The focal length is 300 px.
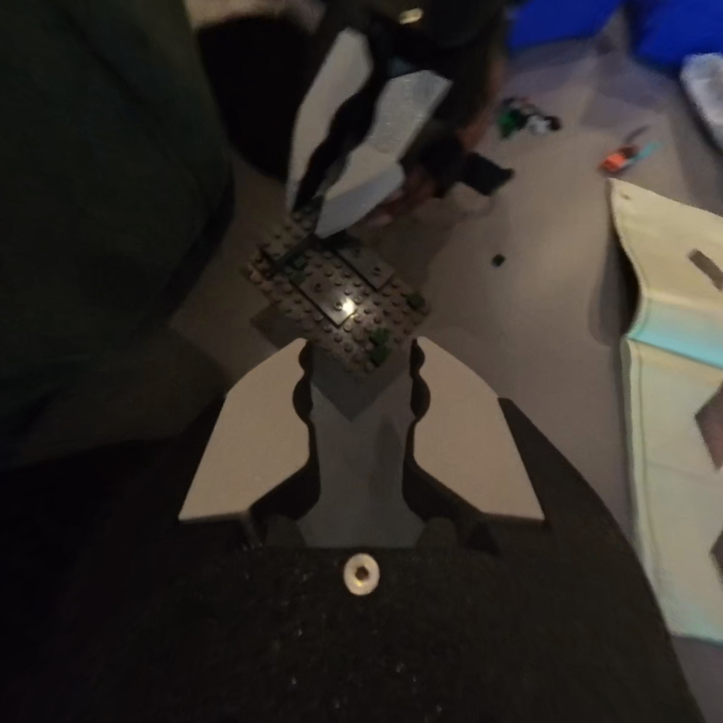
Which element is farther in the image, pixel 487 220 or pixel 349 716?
pixel 487 220

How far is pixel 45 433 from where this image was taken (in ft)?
0.553

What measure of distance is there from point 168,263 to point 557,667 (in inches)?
8.88

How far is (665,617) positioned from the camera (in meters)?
0.190

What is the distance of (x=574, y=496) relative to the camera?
0.065 metres

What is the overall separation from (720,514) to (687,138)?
429mm

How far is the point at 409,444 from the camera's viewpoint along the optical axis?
0.255 feet

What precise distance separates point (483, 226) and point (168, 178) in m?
0.239

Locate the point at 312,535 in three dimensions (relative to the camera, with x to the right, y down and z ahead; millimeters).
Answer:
(-28, 100, 175)

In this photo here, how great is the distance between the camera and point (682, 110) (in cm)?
38.4

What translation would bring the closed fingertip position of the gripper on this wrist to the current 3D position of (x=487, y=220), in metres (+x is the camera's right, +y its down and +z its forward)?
(0.113, -0.118, 0.129)

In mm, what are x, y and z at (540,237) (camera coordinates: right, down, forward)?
(163, -114, 277)

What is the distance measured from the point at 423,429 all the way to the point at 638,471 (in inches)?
9.21

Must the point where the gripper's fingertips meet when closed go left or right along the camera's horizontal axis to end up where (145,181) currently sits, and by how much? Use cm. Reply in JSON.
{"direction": "left", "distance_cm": 10.9}

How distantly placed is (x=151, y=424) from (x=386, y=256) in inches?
7.83

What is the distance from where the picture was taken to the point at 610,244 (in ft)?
0.947

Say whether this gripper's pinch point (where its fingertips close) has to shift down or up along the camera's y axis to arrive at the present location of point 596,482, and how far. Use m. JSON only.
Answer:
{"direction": "down", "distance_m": 0.094}

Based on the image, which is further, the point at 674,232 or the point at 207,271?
the point at 674,232

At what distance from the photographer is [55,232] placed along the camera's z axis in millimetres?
123

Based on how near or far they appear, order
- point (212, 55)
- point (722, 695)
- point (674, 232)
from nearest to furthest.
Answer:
point (722, 695) < point (212, 55) < point (674, 232)

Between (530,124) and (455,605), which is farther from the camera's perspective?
(530,124)

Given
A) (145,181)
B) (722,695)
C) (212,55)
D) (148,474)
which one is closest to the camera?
(148,474)

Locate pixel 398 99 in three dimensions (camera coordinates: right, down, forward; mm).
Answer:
(18, -126, 146)

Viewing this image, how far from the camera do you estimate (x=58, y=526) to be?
5.57 inches

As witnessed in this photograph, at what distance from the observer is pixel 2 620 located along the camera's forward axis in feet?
0.422

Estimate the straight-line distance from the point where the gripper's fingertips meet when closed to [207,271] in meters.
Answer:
0.141

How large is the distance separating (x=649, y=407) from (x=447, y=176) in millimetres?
232
